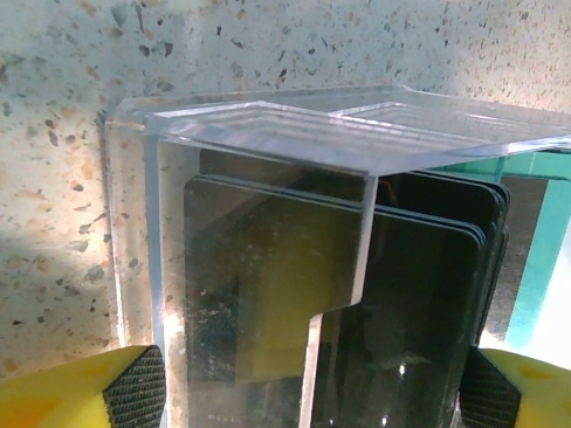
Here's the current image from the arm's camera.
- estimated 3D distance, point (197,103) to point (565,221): 85mm
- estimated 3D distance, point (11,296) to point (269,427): 53mm
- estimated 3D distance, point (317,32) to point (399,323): 72mm
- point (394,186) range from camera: 78mm
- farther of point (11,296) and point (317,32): point (317,32)
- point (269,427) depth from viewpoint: 90mm
